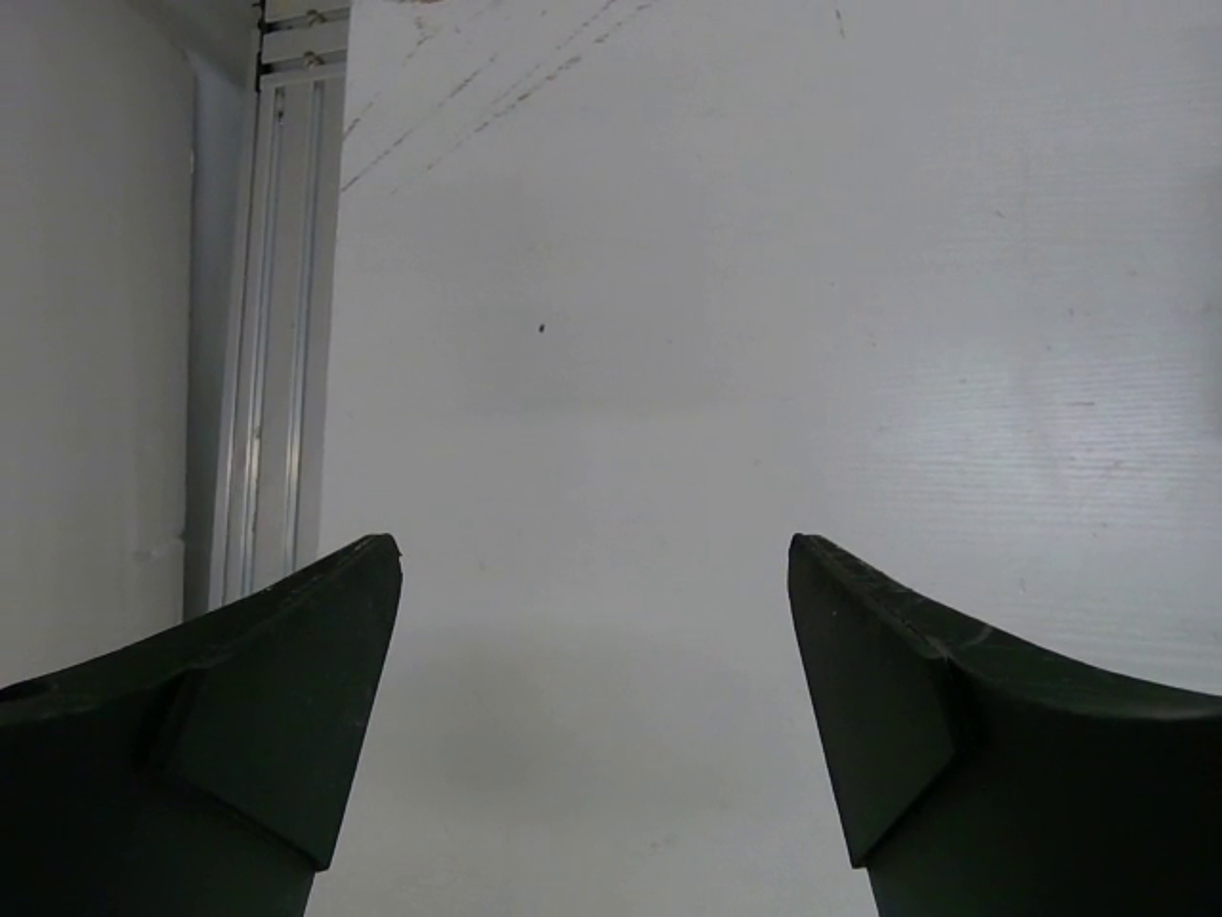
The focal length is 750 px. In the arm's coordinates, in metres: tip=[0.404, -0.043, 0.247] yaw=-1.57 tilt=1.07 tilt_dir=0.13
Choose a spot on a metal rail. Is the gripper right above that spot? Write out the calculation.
Metal rail: at (277, 287)
Spot straight below the gripper: (713, 577)
Gap right in the picture ≈ -0.270 m
Gap up in the picture ≈ 0.184 m
Picture right, in the arm's axes = (cos(yaw), sin(yaw)) = (cos(-1.57), sin(-1.57)) = (0.001, -1.000)
Picture up, in the arm's axes = (-sin(yaw), cos(yaw)) = (1.000, 0.001)
Move = gap right × picture right + gap up × picture up = -0.270 × (0.001, -1.000) + 0.184 × (1.000, 0.001) = (0.184, 0.270) m
Goal = tip + move = (0.404, -0.043) + (0.184, 0.270) = (0.588, 0.227) m
Length of the move = √(0.184² + 0.270²) = 0.327 m
Lined up (within 0.02 m)? 0.327 ≥ 0.02, so no
